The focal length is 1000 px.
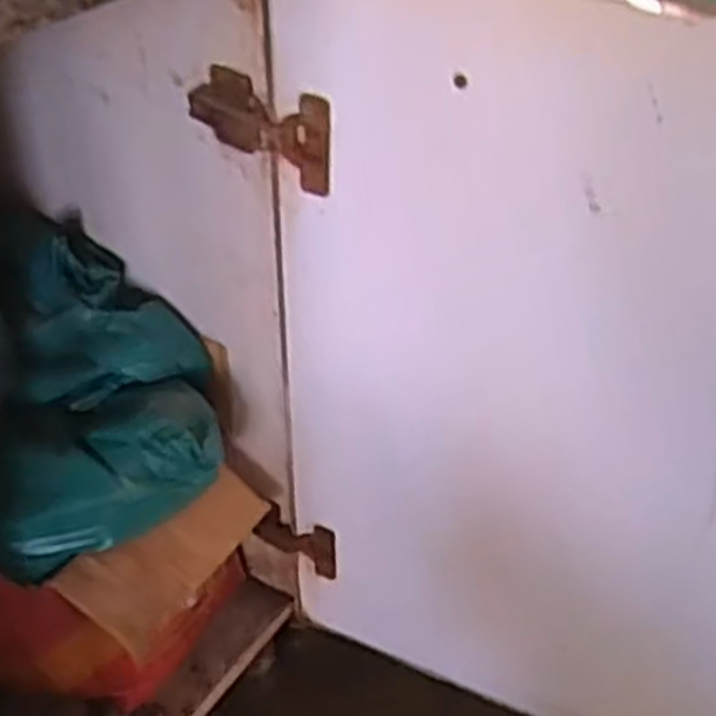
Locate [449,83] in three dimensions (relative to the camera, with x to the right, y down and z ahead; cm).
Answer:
(5.1, -14.8, 56.0)

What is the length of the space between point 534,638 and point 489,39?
0.464 m

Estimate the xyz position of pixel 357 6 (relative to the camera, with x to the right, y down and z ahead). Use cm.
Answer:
(0.1, -18.7, 56.3)

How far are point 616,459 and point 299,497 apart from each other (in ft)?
0.929

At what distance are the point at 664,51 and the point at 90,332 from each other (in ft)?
1.446

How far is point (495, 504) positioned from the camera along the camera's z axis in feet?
2.380

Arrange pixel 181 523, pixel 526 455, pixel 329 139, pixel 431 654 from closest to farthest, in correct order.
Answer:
pixel 329 139 → pixel 526 455 → pixel 181 523 → pixel 431 654

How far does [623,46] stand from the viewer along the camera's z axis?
0.503m

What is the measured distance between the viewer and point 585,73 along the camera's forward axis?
20.47 inches

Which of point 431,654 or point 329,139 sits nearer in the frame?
point 329,139

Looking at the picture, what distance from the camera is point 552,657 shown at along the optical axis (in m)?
0.781

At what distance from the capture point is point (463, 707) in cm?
92.3

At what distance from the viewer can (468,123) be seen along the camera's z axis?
567 millimetres

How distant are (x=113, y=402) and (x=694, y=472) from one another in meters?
0.417

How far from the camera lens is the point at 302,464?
0.797 metres

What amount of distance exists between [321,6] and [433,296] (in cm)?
18.2

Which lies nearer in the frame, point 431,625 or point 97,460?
point 97,460

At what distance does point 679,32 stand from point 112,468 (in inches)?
17.41

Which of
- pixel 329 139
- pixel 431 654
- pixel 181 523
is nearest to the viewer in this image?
pixel 329 139

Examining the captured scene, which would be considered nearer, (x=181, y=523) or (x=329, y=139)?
(x=329, y=139)

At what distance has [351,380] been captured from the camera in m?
0.726

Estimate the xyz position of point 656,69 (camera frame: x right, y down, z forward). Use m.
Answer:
(0.147, -0.141, 0.501)

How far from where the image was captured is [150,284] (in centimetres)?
78.5
